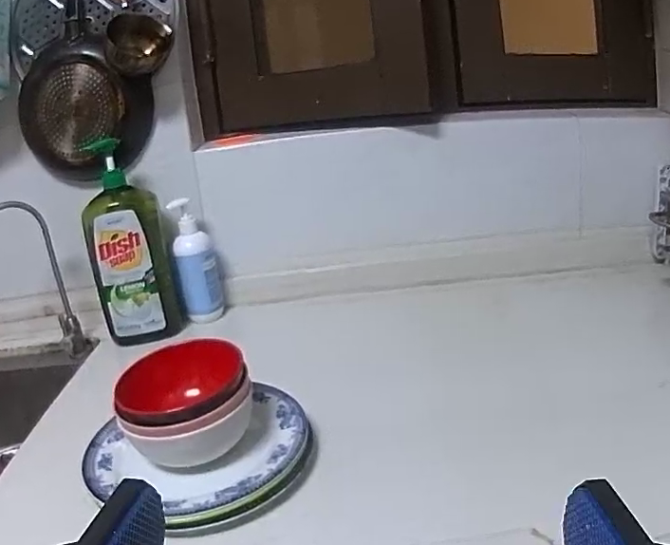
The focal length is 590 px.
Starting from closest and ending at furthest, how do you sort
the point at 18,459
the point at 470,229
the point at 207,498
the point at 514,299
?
the point at 207,498 → the point at 18,459 → the point at 514,299 → the point at 470,229

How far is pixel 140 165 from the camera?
775 mm

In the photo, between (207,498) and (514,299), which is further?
(514,299)

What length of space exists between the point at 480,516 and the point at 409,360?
0.251 metres

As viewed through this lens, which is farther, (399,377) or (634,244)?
(634,244)

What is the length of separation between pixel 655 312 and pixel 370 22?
0.510 m

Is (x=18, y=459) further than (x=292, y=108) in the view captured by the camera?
No

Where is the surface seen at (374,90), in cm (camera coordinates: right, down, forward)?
(4.9, -23.5, 72.9)

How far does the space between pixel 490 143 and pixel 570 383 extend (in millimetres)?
368

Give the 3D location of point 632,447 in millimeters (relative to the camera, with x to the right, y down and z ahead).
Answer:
(242, 140, 416)

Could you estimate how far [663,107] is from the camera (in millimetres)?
779

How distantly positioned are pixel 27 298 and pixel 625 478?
0.849 m

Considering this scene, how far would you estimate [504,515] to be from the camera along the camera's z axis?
372 mm

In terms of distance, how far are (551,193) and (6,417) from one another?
2.870 ft

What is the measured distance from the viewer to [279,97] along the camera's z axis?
0.777 m

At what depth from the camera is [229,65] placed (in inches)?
30.80

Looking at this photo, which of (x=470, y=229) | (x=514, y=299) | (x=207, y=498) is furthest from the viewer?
(x=470, y=229)

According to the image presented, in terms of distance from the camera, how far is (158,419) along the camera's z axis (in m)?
0.404

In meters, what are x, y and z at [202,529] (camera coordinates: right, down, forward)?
(-0.101, 0.189, 0.398)

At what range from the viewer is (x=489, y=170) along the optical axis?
2.542 ft

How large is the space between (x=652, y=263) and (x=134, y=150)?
77.1 centimetres

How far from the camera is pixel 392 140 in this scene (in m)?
0.764

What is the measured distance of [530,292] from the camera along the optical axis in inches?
29.52
